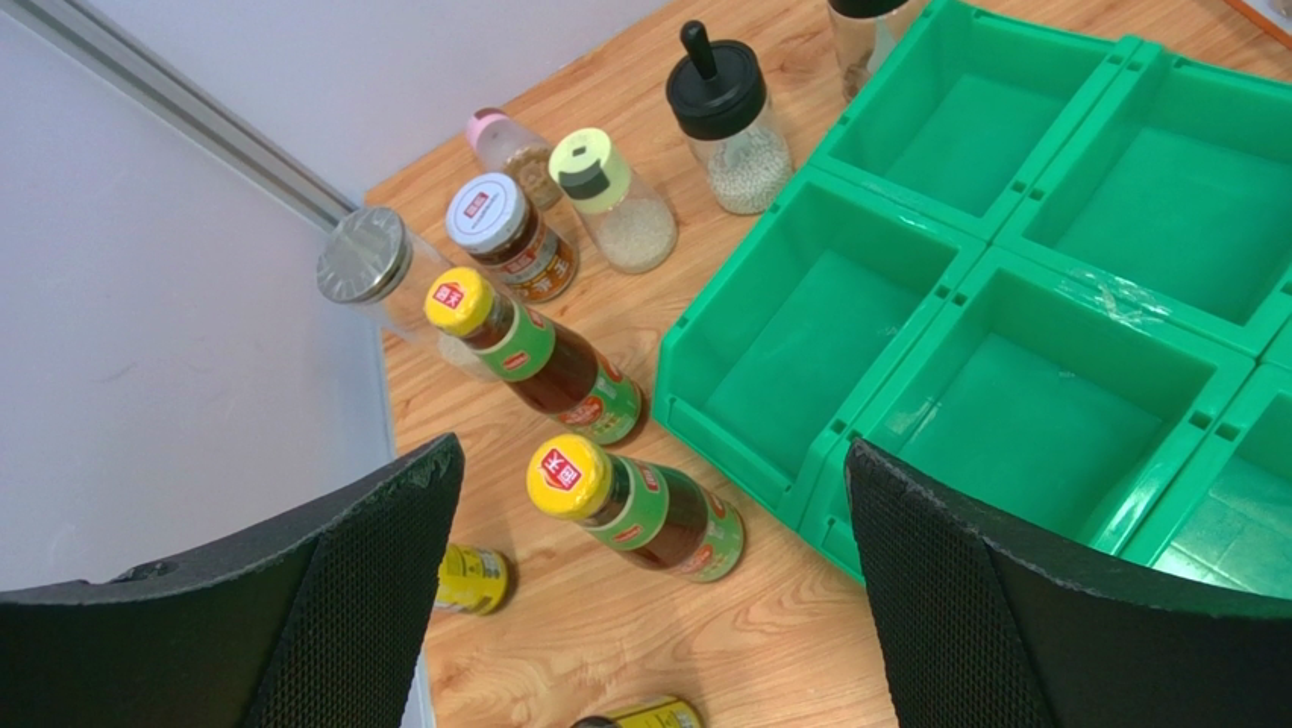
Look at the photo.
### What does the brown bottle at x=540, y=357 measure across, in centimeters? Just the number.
4.3

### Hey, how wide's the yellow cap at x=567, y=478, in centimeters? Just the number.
3.4

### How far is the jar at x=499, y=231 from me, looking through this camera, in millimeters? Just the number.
458

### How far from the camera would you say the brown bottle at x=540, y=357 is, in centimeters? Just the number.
35.2

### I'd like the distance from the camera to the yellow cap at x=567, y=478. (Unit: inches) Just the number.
9.9

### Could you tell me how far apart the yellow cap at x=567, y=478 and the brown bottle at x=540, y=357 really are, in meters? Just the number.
0.116

